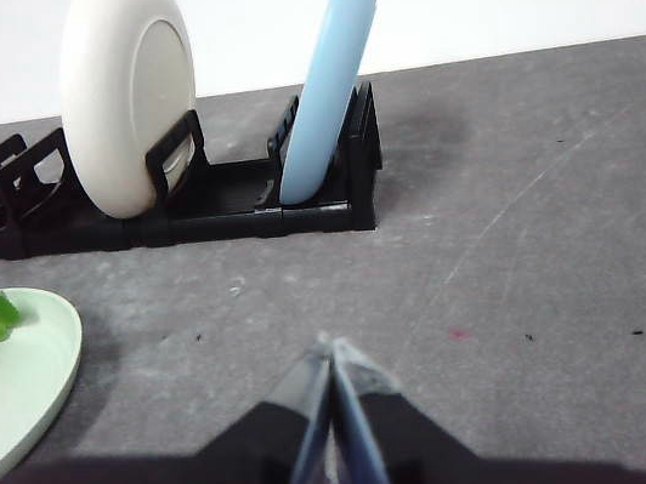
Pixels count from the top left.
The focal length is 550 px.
Does the spot at column 147, row 420 lie beyond 51 cm of the camera?
(A) No (B) Yes
Answer:
(A) No
Does the spot at column 328, row 404 lie beyond 22 cm of the camera?
(A) Yes (B) No
Answer:
(B) No
Does the spot at column 526, row 244 lie beyond 50 cm of the camera?
(A) No (B) Yes
Answer:
(A) No
Does the spot at column 485, row 326 lie beyond 60 cm of the camera?
(A) No (B) Yes
Answer:
(A) No
Does the spot at column 517, row 89 lie beyond 100 cm of the camera?
(A) No (B) Yes
Answer:
(A) No
Does the spot at column 266, row 13 lie beyond 100 cm of the camera?
(A) No (B) Yes
Answer:
(A) No
Estimate the distance that separates the spot at column 328, row 404 and the spot at column 266, row 13.
(A) 69.9 cm (B) 27.4 cm (C) 17.1 cm (D) 43.7 cm
Answer:
(A) 69.9 cm
